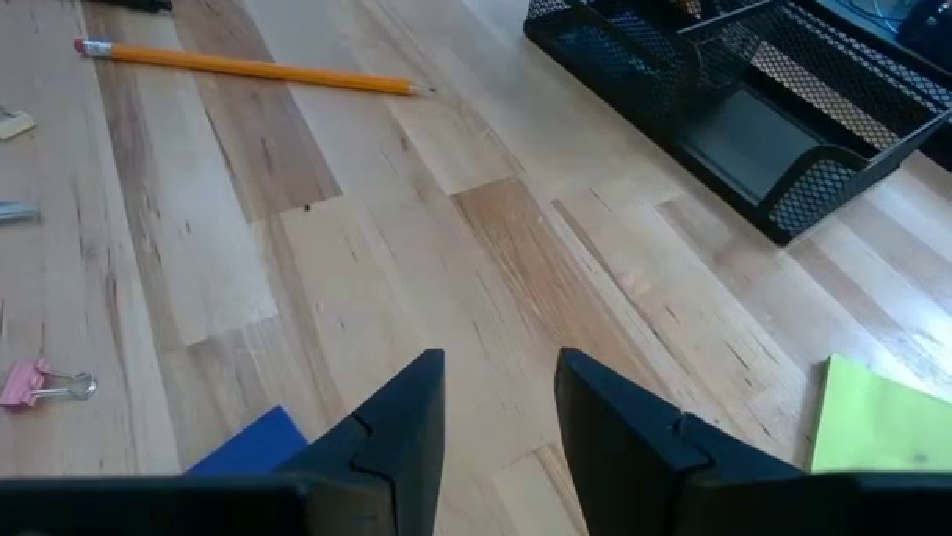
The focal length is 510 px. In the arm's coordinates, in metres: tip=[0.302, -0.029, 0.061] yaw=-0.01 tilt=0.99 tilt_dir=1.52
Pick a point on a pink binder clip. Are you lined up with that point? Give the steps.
Pink binder clip: at (36, 384)
Going straight down, the gripper lands at: (477, 471)
Gap right in the image ≈ -0.147 m
Gap up in the image ≈ 0.022 m
Image right, in the arm's axes = (cos(yaw), sin(yaw)) = (cos(-0.01), sin(-0.01)) = (1.000, -0.010)
Image up, in the arm's axes = (-sin(yaw), cos(yaw)) = (0.010, 1.000)
Move = gap right × image right + gap up × image up = -0.147 × (1.000, -0.010) + 0.022 × (0.010, 1.000) = (-0.147, 0.023) m
Goal = tip + move = (0.302, -0.029) + (-0.147, 0.023) = (0.155, -0.006) m
Length of the move = √((-0.147)² + 0.023²) = 0.149 m
Lined up (within 0.02 m)? 0.149 ≥ 0.02, so no
